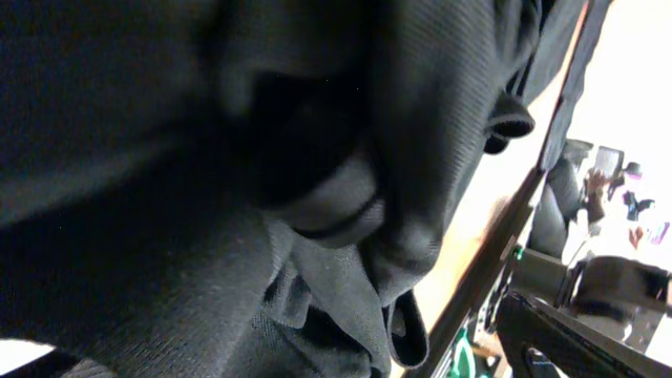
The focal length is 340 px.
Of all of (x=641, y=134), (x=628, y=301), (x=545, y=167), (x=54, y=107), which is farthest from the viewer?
(x=641, y=134)

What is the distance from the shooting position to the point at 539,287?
15.88 inches

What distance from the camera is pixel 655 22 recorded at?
225.7 centimetres

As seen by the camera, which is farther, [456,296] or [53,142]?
[456,296]

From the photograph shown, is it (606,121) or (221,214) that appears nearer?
(221,214)

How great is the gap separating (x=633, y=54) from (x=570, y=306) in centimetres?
288.0

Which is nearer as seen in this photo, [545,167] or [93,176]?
[93,176]

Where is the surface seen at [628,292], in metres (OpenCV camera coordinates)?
(0.290, 0.103, 0.338)

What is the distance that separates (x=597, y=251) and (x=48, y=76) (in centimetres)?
48.6

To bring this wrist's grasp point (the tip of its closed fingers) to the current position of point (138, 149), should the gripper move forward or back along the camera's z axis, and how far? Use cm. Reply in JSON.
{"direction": "back", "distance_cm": 2.2}

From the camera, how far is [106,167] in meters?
0.07

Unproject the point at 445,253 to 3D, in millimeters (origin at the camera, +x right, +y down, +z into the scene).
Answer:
(92, 55, 294)

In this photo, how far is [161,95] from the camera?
7.5 cm

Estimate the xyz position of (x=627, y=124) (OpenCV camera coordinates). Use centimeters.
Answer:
(210.7, -47.4, 246.3)

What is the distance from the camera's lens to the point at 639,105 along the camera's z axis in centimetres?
240.2

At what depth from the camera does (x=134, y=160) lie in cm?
7.4

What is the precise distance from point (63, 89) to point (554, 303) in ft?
1.52

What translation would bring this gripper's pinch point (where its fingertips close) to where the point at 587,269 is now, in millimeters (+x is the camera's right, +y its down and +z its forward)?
(273, 54, 274)

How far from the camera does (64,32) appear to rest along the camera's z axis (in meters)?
0.06

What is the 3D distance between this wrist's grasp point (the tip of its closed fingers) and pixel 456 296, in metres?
0.31

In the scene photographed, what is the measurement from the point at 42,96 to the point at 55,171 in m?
0.01

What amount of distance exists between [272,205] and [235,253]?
0.049 ft

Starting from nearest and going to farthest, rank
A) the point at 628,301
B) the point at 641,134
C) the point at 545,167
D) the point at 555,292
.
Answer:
the point at 628,301, the point at 555,292, the point at 545,167, the point at 641,134

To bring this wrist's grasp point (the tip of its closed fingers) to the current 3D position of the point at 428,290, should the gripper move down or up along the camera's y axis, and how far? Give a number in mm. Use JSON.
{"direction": "down", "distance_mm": 53}

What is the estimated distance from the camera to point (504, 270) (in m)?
0.41

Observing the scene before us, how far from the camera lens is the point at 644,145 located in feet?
7.99

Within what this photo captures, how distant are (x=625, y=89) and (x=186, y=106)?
126.82 inches
